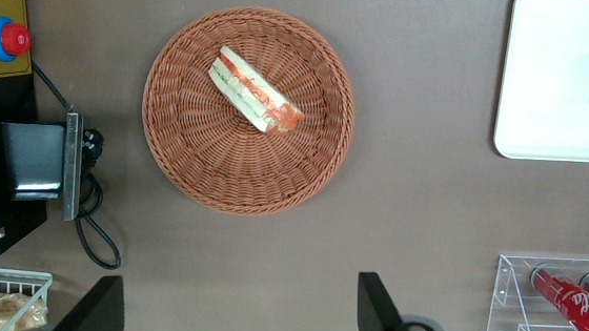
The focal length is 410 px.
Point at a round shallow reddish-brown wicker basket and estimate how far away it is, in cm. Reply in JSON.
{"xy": [186, 163], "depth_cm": 60.1}
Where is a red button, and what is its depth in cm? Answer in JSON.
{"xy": [17, 39], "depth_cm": 53.8}
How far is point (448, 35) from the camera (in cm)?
61.1
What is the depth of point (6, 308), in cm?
63.5
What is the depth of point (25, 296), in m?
0.650
